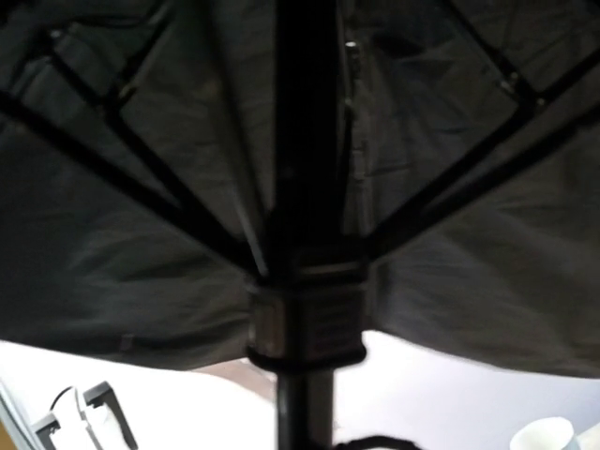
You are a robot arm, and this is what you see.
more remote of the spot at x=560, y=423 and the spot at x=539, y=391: the spot at x=539, y=391
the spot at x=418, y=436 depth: 699 millimetres
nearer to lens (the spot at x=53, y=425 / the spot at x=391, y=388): the spot at x=53, y=425
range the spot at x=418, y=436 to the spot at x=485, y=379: 138 millimetres
